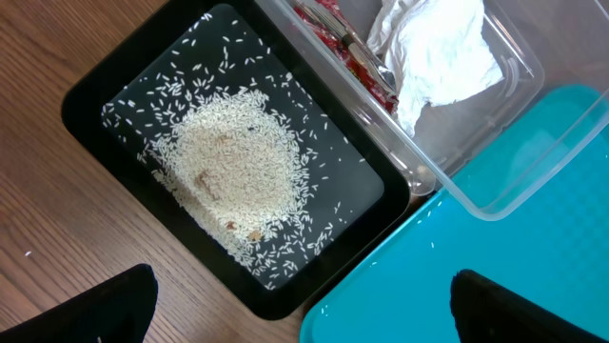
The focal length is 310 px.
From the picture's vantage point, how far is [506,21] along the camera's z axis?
1.017 feet

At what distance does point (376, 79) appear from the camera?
26.1cm

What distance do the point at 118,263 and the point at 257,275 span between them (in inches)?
5.54

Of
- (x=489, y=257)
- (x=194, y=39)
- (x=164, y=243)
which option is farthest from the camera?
(x=489, y=257)

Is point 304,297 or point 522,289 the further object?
point 522,289

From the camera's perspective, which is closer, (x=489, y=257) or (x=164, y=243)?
(x=164, y=243)

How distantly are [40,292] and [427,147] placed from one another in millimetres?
418

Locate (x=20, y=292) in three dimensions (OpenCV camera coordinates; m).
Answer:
(-0.284, 0.120, 0.305)

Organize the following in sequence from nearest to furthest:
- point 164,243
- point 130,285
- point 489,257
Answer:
point 130,285 < point 164,243 < point 489,257

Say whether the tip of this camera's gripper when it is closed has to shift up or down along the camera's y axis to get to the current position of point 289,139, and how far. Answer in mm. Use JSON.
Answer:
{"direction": "up", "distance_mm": 66}

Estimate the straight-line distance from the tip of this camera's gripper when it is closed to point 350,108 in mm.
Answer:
226

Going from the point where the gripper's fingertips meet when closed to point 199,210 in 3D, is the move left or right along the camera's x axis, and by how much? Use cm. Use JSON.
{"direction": "left", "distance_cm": 10.5}

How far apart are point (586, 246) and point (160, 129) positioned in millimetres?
481

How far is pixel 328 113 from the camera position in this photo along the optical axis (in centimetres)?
30.6

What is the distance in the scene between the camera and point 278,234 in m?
0.32

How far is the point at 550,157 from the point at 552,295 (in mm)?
161

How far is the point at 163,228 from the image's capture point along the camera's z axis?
311 mm

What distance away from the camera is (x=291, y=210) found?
0.32m

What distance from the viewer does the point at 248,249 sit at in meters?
0.32

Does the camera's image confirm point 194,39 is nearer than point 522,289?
Yes

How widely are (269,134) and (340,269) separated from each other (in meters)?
0.15

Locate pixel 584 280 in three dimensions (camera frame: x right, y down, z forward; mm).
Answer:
(323, 125, 354)

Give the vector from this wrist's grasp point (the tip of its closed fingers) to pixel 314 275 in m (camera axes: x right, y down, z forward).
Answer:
(0.010, 0.071, 0.218)

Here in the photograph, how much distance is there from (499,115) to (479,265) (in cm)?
16.3

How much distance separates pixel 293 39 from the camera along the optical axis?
281mm

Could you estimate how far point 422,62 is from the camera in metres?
0.28

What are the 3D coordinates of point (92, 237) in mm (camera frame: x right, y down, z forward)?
(-213, 65, 306)
